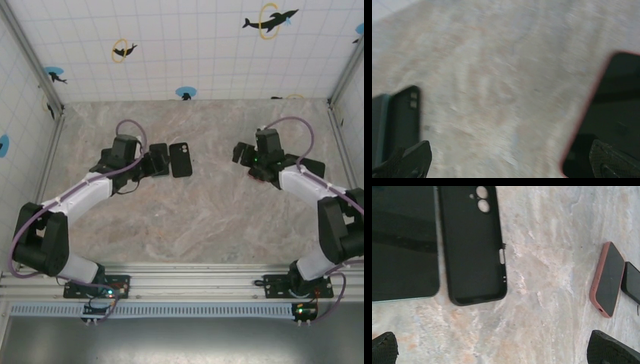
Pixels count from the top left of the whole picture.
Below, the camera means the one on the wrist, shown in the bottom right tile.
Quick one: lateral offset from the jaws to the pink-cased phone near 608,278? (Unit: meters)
right 0.229 m
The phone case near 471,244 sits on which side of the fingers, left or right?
left
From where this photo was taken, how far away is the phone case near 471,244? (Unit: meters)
around 0.239 m
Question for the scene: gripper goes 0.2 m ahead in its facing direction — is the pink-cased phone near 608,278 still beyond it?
yes
